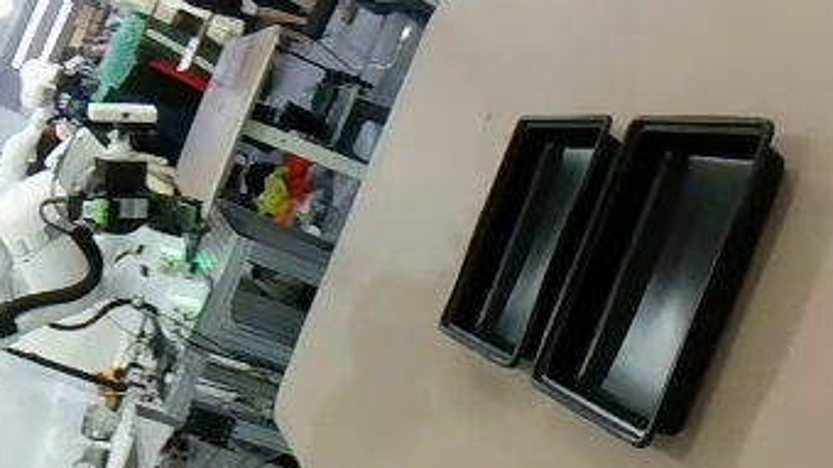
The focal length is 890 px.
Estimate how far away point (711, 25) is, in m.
0.56
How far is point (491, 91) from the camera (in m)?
0.87
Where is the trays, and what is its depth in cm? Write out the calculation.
Position in the image: (660, 278)
Endpoints: (602, 422), (716, 119)
Size in the image = √((716 - 602)² + (422 - 119)²) = 324 px
True size ≈ 19.0 cm
Depth = focal length × true size / size in the image = 890 × 19.0 / 324 = 52.2 cm
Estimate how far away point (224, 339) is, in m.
2.67
